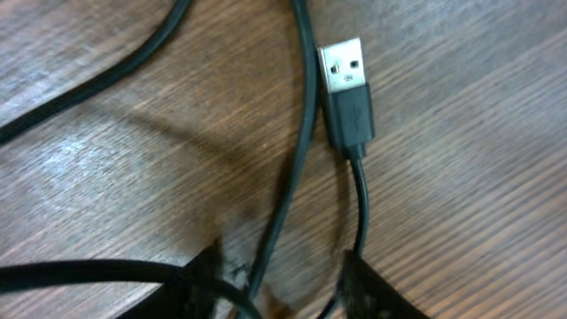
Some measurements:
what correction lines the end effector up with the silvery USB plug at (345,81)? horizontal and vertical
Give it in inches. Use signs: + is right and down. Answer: [+0.7, -2.2]
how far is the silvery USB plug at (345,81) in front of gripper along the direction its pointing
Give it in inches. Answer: 0.6
